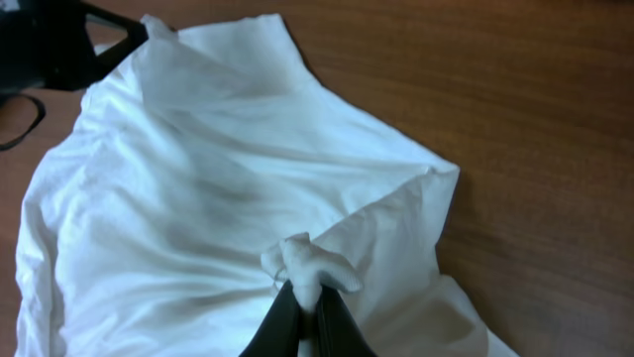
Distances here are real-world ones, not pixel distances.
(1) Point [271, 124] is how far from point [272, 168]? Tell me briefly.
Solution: Straight-line distance, point [272, 168] to point [271, 124]: 4.6 cm.
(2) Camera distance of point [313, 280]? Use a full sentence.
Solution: The z-distance from the camera to point [313, 280] is 8.4 cm.
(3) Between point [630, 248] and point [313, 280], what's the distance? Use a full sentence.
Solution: Between point [630, 248] and point [313, 280], the distance is 30.4 cm.
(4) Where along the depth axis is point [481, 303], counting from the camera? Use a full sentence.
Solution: The distance from the camera to point [481, 303] is 27.2 cm.
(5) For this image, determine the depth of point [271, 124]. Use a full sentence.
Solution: From the viewpoint of this photo, point [271, 124] is 33.4 cm away.
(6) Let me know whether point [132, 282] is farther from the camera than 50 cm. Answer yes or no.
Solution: No.
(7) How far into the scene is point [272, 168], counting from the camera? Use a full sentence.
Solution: Judging by eye, point [272, 168] is 32.7 cm from the camera.
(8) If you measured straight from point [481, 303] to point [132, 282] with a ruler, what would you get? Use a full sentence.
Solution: The segment joining point [481, 303] and point [132, 282] has a length of 34.5 cm.
